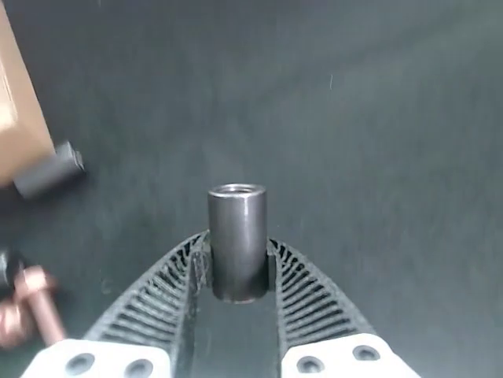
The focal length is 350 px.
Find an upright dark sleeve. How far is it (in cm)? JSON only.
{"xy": [236, 237], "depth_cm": 11.5}
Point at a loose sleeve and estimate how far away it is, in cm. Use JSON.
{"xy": [47, 175], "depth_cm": 22.0}
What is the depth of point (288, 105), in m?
0.244
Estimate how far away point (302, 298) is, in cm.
9.7
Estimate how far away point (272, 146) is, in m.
0.229
